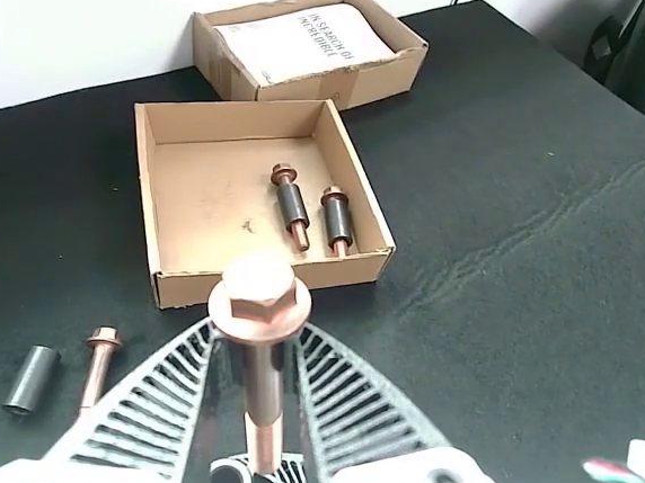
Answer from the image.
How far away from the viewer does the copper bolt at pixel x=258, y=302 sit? 104mm.
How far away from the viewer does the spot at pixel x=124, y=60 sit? 431mm.
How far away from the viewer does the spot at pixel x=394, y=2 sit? 589mm.
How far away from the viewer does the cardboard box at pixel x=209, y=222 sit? 358mm.
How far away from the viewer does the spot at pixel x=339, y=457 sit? 83mm.
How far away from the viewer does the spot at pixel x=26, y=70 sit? 385mm.
